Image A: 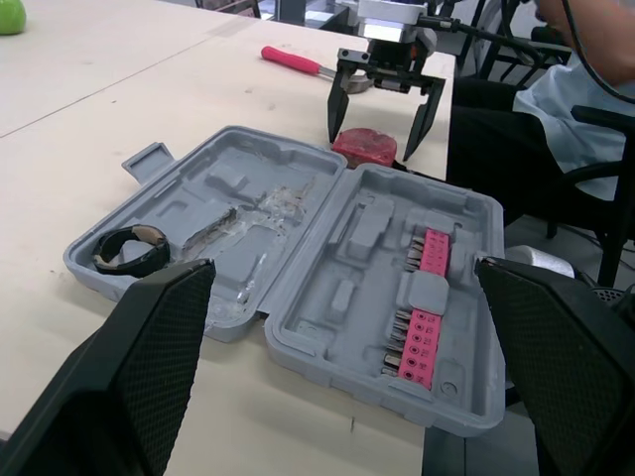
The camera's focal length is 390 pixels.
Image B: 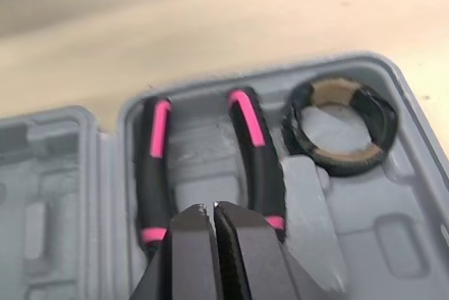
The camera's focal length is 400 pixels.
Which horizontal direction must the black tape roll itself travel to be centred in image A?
right
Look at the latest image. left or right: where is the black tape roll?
right
